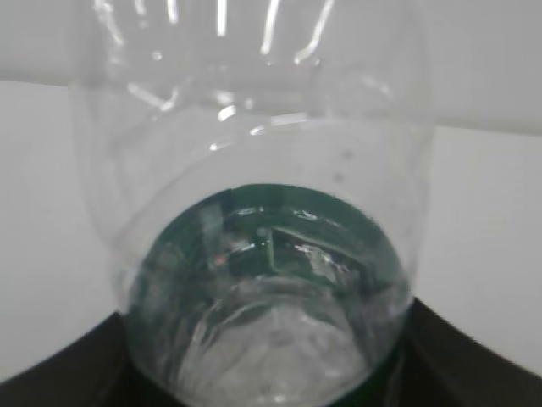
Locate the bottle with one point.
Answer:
[263,213]

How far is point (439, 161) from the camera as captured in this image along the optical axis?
1.035 ft

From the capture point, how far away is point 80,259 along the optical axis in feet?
0.740

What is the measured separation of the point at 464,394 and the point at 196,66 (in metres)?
0.384

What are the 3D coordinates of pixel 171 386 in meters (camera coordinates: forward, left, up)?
(0.098, 0.024, -0.046)

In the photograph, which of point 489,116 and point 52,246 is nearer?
point 52,246

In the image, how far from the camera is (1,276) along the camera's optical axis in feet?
0.702

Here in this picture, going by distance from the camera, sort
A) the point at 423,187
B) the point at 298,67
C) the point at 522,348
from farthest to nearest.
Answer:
the point at 298,67 → the point at 423,187 → the point at 522,348

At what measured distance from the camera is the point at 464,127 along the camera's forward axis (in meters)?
0.378

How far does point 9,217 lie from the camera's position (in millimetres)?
253

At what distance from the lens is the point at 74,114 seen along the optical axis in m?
0.373

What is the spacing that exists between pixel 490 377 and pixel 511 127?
1.173ft

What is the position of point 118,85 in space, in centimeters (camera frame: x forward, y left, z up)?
(41.4, 15.3, 10.2)

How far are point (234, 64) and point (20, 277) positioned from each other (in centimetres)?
26.0

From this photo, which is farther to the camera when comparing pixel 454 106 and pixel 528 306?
pixel 454 106

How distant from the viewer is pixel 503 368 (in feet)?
0.223

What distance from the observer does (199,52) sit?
394mm

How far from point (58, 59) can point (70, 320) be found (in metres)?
0.332
